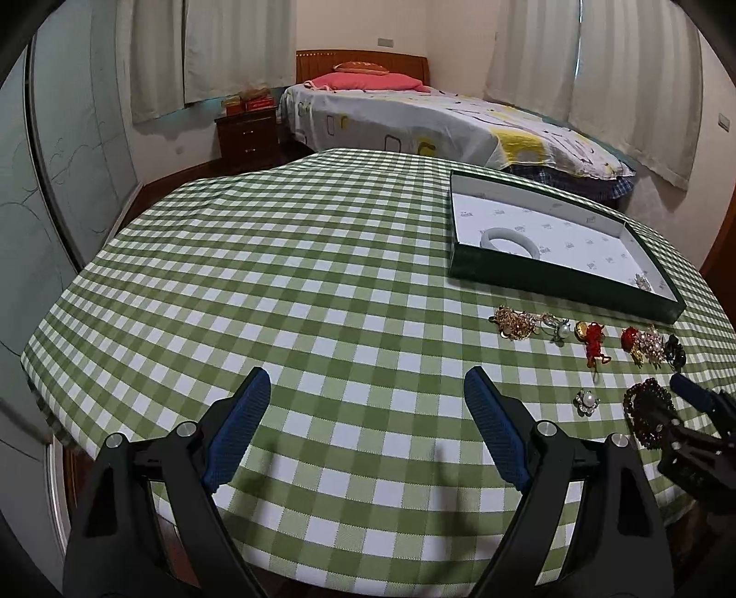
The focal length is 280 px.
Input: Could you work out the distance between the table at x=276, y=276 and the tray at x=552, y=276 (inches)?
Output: Around 10 inches, point to point.
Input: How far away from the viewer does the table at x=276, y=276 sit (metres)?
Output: The camera is 0.24 metres from the table at x=276, y=276.
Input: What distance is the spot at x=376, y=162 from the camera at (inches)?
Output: Estimated at 21 inches.
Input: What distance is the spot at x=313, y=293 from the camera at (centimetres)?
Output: 23 centimetres from the camera.
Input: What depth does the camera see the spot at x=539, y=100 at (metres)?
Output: It's 1.36 metres away.
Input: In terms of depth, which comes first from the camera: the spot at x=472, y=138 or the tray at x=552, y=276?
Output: The tray at x=552, y=276 is nearer.
